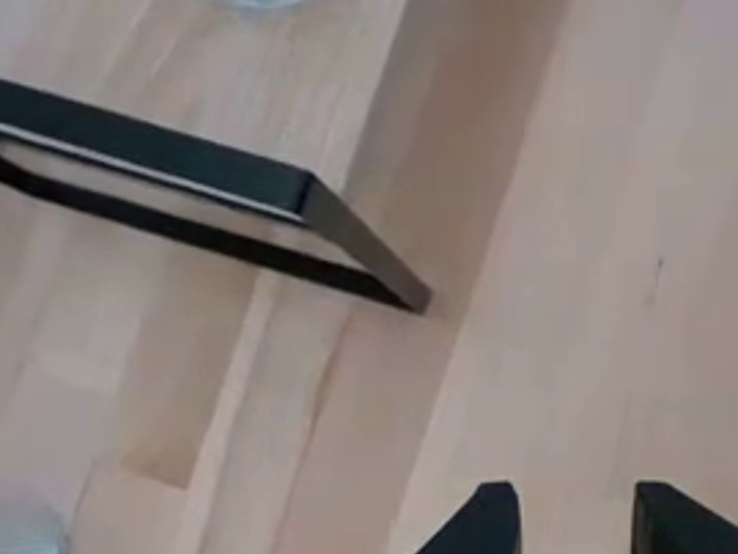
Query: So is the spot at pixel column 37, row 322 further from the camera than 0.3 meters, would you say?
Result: Yes
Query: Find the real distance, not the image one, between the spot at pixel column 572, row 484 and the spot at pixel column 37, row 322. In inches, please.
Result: 10.0 inches
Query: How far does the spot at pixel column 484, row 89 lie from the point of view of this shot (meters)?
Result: 0.404 meters
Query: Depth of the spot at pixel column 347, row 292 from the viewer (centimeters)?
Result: 39.8 centimeters
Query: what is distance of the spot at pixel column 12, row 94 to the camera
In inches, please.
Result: 9.7 inches
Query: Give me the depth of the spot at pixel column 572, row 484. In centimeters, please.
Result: 36.3 centimeters
